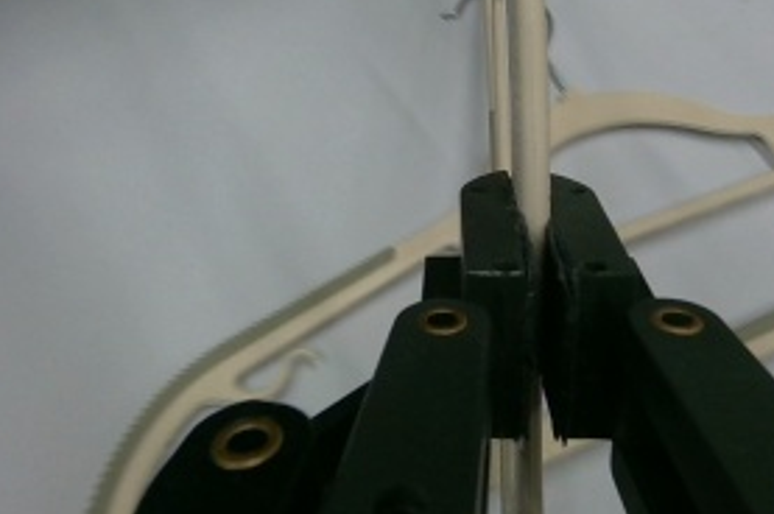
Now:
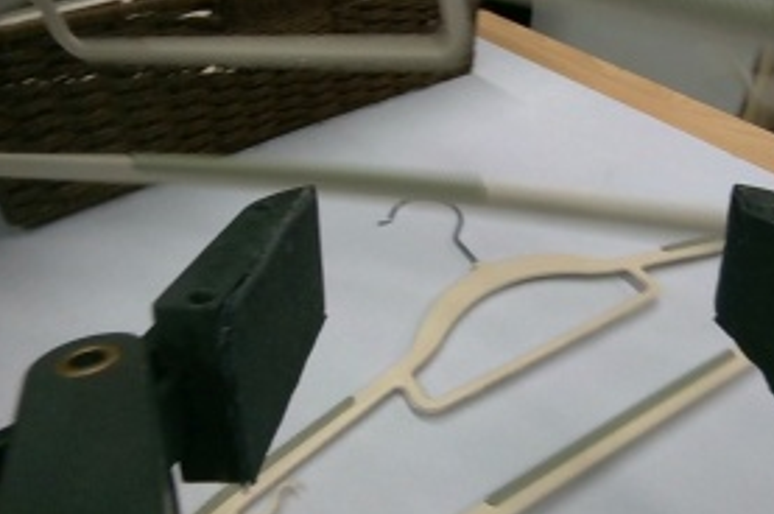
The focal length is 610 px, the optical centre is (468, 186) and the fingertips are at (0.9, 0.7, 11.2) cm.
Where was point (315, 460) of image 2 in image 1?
[339, 324]
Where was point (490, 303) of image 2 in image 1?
[580, 147]
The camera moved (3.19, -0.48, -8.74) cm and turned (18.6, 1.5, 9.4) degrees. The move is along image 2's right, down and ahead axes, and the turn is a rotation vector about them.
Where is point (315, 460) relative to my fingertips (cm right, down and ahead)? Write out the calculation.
Same point in image 1: (339, 324)
Lens distortion: small
Corrected for the turn = (339, 324) rotated by (-18.6, -1.5, -9.4) degrees = (348, 584)
Shift in y = 584 - 460 = 124 px
Pixels from centre = 584 - 186 = 398 px
Depth = (focal length * move down - pixels from centre * move ahead) / shift = (610 * (-0.48) - 398 * (-8.74)) / 124 = (-292.8 - (-3478.52)) / 124 = 3185.72 / 124 = 25.7 cm
Right of the camera ~ -6.5 cm
Down from the camera ~ 11.7 cm
Offset = (right, down, depth) - fingertips = (-6.5, 11.7, 25.7) - (0.9, 0.7, 11.2) = (-7.4, 11.0, 14.5) cm
Would the fingertips close on that exact spot? no
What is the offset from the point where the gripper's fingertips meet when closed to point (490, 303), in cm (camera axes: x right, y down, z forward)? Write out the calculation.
Same point in image 1: (580, 147)
Lens distortion: small
Corrected for the turn = (580, 147) rotated by (-18.6, -1.5, -9.4) degrees = (575, 330)
Shift in x = 575 - 490 = 85 px
Pixels from centre = 575 - 468 = 107 px
Depth = (focal length * move right - pixels from centre * move ahead) / shift = (610 * 3.19 - 107 * (-8.74)) / 85 = (1945.9 - (-935.18)) / 85 = 2881.08 / 85 = 33.9 cm
Right of the camera = (x - centre x) * depth / focal length = (490 - 468) * 33.9 / 610 = 1.2 cm
Down from the camera = (y - centre y) * depth / focal length = (303 - 186) * 33.9 / 610 = 6.5 cm
Offset = (right, down, depth) - fingertips = (1.2, 6.5, 33.9) - (0.9, 0.7, 11.2) = (0.3, 5.8, 22.7) cm
Would the fingertips close on that exact spot? no
